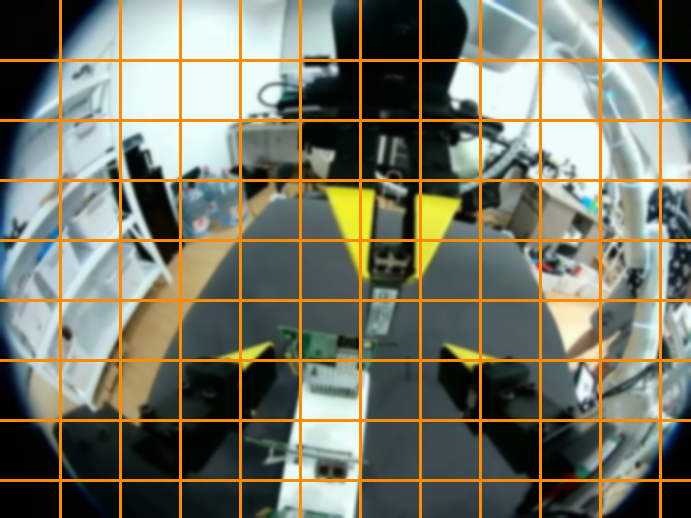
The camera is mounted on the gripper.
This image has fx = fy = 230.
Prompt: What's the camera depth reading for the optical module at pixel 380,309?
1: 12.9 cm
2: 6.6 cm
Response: 1

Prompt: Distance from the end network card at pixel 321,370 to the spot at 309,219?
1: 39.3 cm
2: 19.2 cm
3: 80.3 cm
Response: 1

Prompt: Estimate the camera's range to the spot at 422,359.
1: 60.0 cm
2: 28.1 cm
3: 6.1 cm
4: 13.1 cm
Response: 2

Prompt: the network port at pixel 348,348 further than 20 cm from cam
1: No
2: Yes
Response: 1

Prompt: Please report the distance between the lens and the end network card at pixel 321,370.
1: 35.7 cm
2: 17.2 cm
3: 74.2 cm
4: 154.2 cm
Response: 2

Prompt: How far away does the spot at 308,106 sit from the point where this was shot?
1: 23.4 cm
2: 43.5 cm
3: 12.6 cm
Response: 3

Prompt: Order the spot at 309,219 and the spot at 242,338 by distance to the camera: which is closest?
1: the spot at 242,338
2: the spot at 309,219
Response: 1

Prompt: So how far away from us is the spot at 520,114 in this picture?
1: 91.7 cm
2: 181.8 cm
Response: 2

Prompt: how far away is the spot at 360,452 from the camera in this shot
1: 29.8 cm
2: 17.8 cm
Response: 2

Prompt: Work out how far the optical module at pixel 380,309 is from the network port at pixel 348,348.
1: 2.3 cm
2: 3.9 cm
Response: 2

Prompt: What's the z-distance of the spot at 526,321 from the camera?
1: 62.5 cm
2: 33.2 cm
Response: 2

